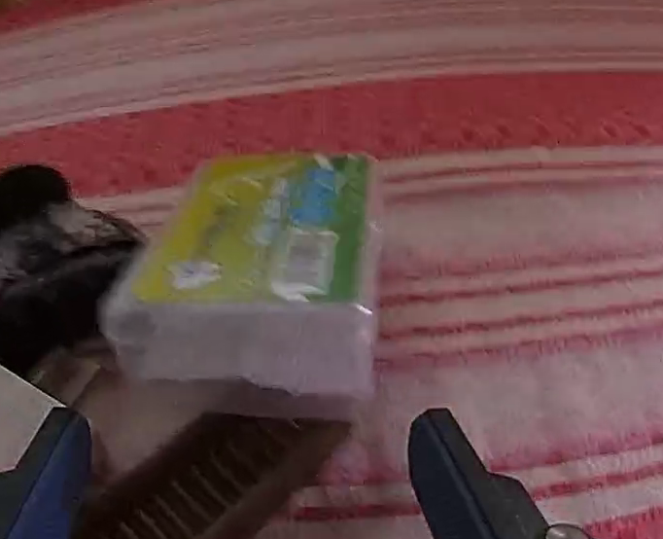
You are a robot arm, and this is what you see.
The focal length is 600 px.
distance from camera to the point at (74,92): 25.2 cm
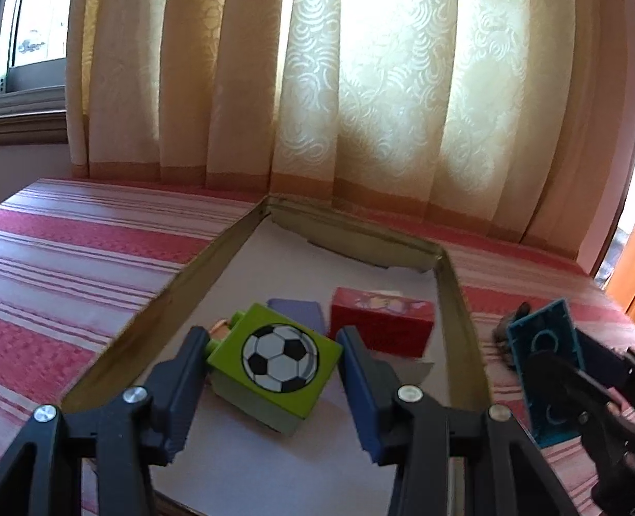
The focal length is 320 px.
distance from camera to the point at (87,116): 34.6 cm
